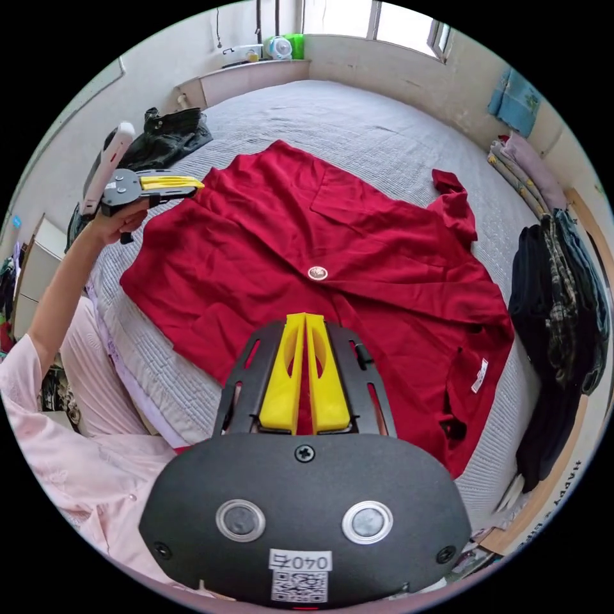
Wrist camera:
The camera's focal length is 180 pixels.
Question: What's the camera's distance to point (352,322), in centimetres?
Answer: I'd estimate 22.5 centimetres.

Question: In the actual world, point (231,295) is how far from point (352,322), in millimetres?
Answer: Around 160 millimetres, point to point.

